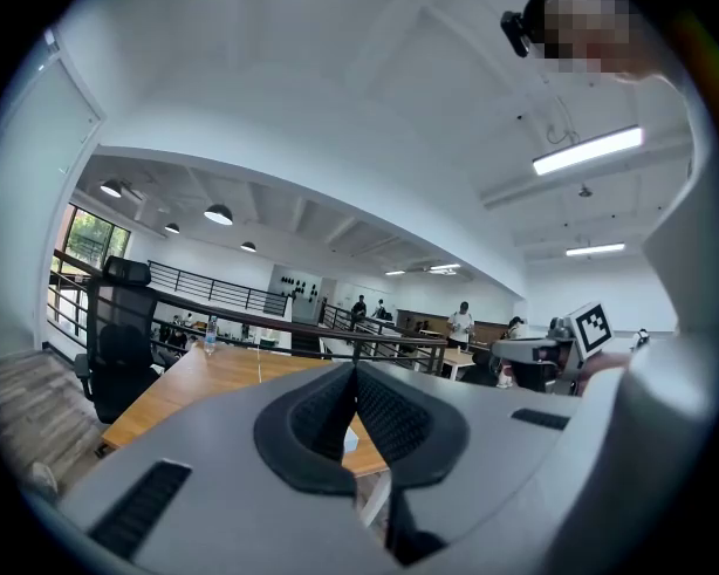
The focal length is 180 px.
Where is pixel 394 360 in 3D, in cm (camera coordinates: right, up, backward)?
(38.6, -81.2, -188.2)

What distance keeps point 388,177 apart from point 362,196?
0.50 metres

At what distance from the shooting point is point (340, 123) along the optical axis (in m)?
1.52

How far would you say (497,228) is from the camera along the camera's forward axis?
305.7 centimetres

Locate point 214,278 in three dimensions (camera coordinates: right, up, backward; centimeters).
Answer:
(-521.7, 29.1, -526.9)

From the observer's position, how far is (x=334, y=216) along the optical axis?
487.6 centimetres

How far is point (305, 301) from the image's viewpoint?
730.5 cm

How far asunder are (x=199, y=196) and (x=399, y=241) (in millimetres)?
6513

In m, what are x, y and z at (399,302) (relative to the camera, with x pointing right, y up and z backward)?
(1.820, -0.692, -7.838)

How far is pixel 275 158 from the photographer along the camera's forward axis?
1235 millimetres

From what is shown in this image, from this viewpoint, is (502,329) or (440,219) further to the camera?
(502,329)

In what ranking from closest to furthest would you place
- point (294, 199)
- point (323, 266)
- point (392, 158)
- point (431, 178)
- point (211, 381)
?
point (211, 381) → point (392, 158) → point (431, 178) → point (294, 199) → point (323, 266)

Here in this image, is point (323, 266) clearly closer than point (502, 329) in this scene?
No

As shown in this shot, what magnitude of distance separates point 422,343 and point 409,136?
2760mm

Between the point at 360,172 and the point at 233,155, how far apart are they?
1.22 m

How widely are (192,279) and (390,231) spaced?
689.0 centimetres

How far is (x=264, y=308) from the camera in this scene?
620.8cm

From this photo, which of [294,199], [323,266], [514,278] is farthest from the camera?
[323,266]

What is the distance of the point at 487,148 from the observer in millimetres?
1775

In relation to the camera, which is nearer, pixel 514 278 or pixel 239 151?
pixel 239 151

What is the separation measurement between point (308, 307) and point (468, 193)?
678.0 cm

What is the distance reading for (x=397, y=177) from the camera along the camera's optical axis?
1863mm

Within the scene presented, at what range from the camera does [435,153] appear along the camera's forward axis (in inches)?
84.97
